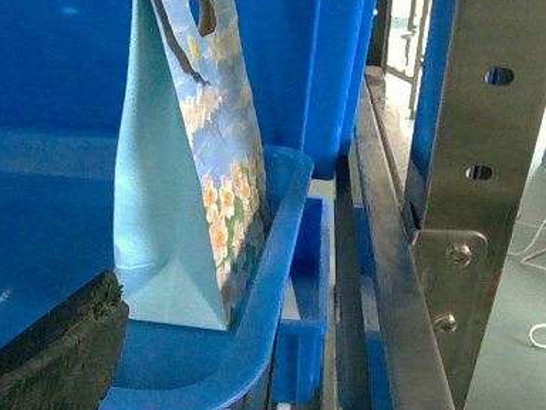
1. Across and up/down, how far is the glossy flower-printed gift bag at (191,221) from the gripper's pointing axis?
The alignment correction needed for the glossy flower-printed gift bag at (191,221) in the tool frame is 2.4 inches to the left and 2.9 inches down.
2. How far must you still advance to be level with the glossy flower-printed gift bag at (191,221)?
The forward offset of the glossy flower-printed gift bag at (191,221) from the gripper's fingertips along the approach axis is 4.8 inches.
